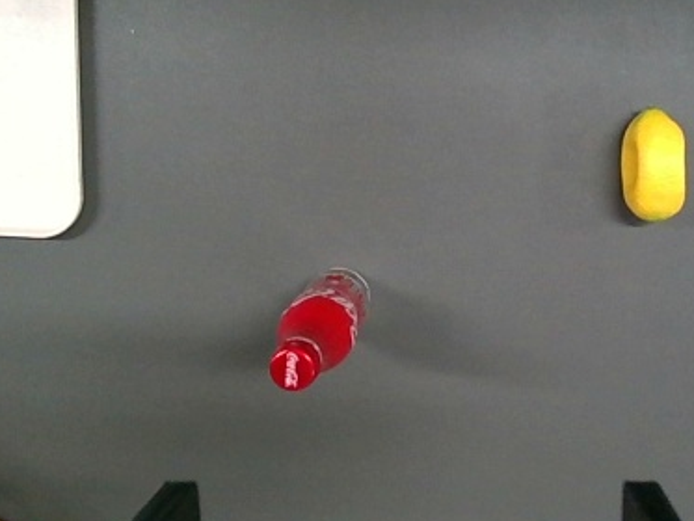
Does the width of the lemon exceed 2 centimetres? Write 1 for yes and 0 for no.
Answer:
1
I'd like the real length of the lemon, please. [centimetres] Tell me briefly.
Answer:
around 8.6 centimetres
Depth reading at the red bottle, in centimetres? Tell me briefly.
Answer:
Looks like 44.2 centimetres.
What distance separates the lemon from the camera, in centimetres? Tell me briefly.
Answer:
About 53.1 centimetres.
